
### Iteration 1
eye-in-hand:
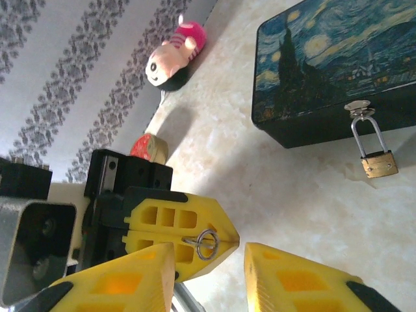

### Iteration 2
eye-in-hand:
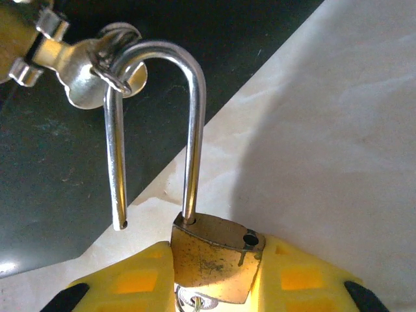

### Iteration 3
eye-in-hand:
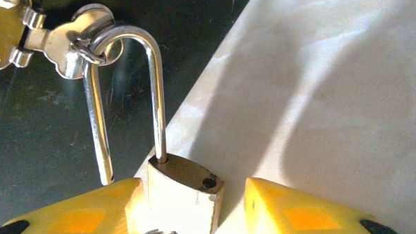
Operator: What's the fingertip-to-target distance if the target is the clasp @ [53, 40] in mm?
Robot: 66
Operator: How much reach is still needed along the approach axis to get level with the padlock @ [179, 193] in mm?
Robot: 7
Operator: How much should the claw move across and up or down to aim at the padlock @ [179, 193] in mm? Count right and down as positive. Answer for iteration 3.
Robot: (-6, 8)
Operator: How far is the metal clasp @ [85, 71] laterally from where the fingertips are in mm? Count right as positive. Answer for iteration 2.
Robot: -30
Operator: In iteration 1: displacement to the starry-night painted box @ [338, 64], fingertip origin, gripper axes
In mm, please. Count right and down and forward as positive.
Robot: (142, -45, 224)
